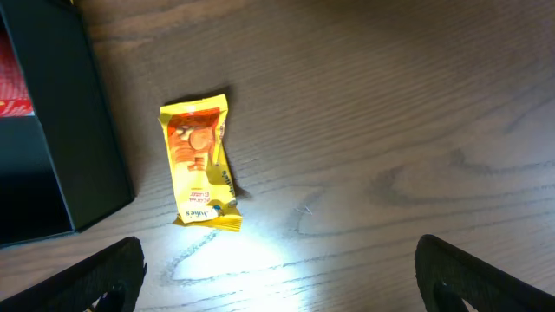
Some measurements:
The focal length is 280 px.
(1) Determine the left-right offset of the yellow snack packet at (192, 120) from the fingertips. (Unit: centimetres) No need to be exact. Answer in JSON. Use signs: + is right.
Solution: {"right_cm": -7}
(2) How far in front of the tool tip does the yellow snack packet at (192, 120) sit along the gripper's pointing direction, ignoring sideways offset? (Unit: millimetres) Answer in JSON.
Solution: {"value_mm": 163}
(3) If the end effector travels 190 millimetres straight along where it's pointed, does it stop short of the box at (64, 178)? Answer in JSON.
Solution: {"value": false}
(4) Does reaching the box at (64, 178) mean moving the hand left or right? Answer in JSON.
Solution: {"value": "left"}
